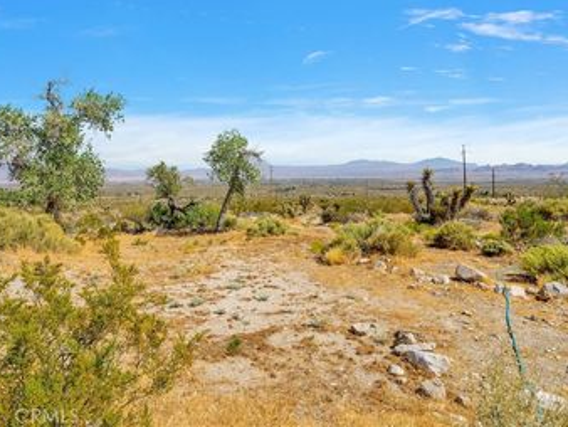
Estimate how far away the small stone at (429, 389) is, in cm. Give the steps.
Edge pixels: (415, 390), (446, 390)
Real size ≈ 39.7 cm
Apparent size = 446 - 415 = 31 px
Focal length ≈ 600 px
Depth = focal length × real size / apparent size = 600 × 39.7 / 31 = 768.4 cm
